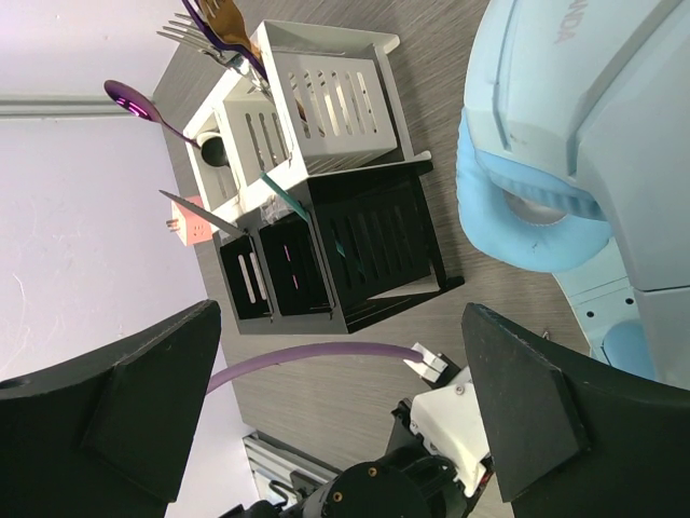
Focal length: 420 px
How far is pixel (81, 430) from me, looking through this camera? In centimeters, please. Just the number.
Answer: 7.3
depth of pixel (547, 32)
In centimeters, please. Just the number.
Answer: 12.7
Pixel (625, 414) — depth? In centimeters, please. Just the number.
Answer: 6.3
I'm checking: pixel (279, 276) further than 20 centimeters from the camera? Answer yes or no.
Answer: yes
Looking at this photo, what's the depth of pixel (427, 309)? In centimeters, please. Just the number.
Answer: 40.0
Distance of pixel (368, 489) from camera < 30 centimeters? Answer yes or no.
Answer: yes
